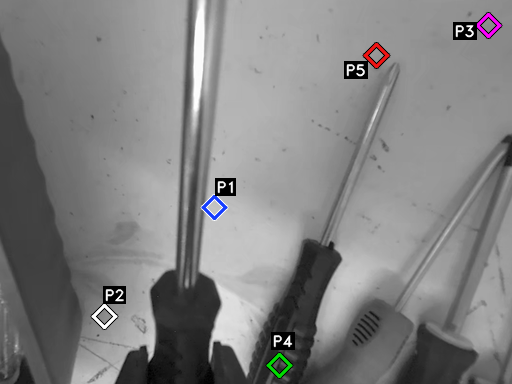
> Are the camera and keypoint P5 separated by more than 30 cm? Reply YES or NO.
NO
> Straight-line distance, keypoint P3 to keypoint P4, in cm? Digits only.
14.6
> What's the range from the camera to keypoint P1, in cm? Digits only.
15.2
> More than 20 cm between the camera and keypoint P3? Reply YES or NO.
NO
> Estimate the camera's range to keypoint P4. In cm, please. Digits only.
14.0
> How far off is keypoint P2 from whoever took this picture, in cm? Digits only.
15.9
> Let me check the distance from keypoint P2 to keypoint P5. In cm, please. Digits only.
17.1
